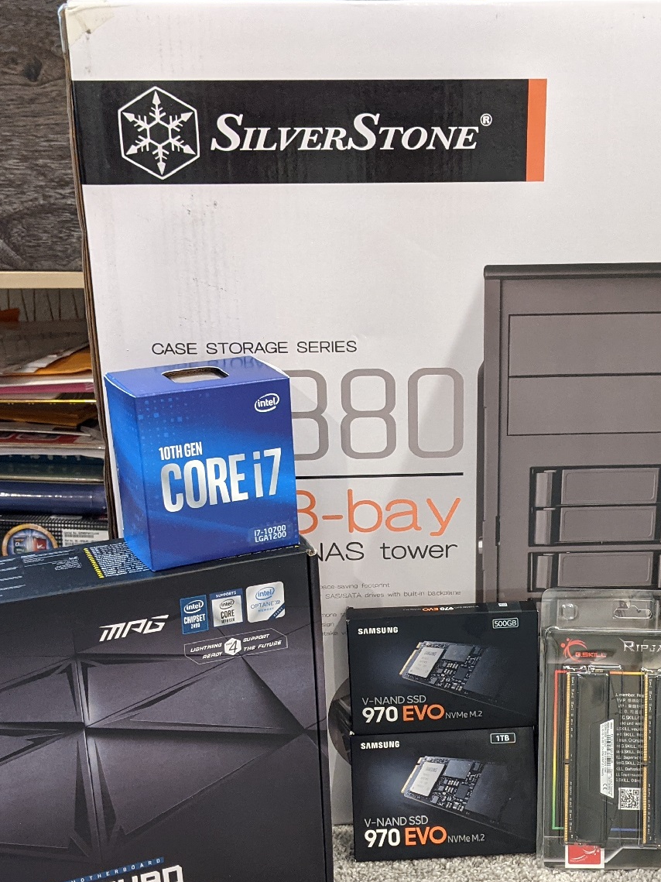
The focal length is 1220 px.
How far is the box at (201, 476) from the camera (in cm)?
81.2
